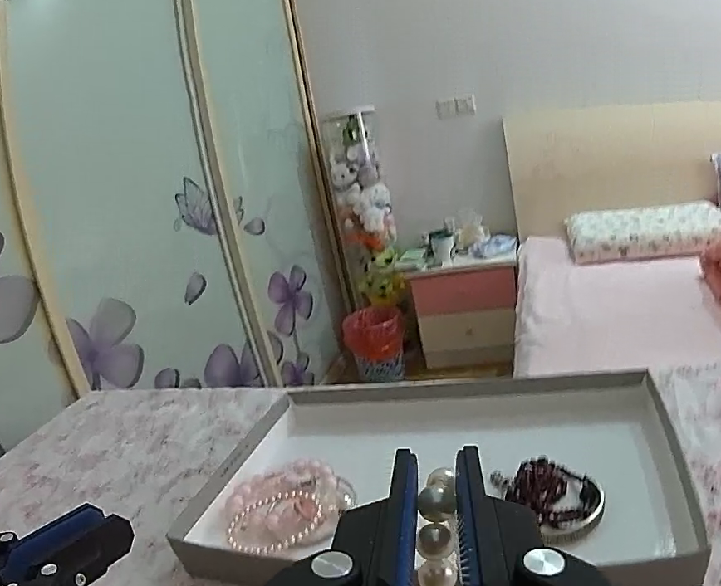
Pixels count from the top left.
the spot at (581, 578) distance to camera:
6 cm
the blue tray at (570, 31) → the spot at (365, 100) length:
Not found
